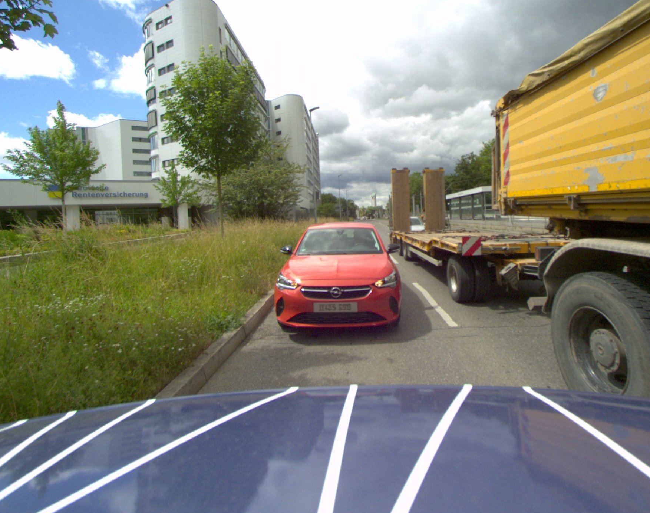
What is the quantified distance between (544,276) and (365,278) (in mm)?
2119

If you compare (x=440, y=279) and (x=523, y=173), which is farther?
(x=440, y=279)

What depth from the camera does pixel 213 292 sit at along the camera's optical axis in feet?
20.4

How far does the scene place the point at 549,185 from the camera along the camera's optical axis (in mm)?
2418

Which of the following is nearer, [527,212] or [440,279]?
[527,212]

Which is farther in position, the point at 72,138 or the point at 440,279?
the point at 72,138

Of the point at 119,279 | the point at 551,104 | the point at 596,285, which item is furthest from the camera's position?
the point at 119,279

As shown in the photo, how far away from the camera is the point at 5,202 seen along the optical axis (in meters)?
32.8

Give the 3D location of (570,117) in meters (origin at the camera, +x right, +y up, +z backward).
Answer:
(1.71, 0.96, -2.10)

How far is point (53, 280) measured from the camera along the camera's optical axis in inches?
242

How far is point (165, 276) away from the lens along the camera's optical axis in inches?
242

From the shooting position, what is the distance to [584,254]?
269cm

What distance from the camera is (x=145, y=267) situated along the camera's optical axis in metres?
6.50

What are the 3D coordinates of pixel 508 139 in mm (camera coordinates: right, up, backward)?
(1789, 1130, -3001)

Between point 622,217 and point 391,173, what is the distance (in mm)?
12476

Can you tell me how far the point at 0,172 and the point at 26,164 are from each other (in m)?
0.87

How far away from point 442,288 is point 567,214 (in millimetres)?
5256

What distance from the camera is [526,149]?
2.71 meters

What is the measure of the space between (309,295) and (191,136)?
955 centimetres

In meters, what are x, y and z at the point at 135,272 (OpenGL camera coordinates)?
(-3.12, -0.24, -6.07)

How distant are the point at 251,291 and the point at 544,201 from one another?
4.90 metres

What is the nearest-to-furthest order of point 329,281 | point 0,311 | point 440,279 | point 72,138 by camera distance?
point 329,281 < point 0,311 < point 440,279 < point 72,138

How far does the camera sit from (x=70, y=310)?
212 inches
